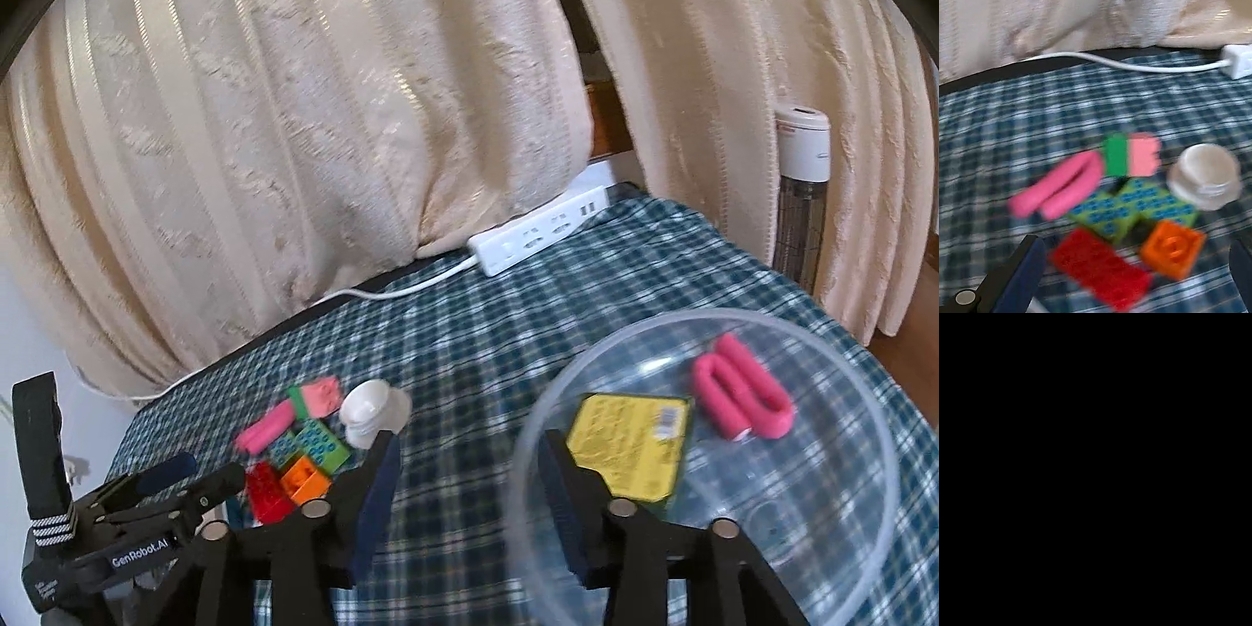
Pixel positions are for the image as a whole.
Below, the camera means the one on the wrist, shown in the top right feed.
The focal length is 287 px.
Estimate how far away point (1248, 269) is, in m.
0.091
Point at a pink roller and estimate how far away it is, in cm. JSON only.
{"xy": [1056, 193], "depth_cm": 20.9}
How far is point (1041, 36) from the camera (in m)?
0.371
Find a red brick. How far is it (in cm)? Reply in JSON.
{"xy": [1100, 269], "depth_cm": 17.4}
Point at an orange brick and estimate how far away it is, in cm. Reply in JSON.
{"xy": [1172, 248], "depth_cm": 18.5}
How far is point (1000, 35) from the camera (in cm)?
34.8
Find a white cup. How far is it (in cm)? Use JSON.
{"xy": [1205, 177], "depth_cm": 23.0}
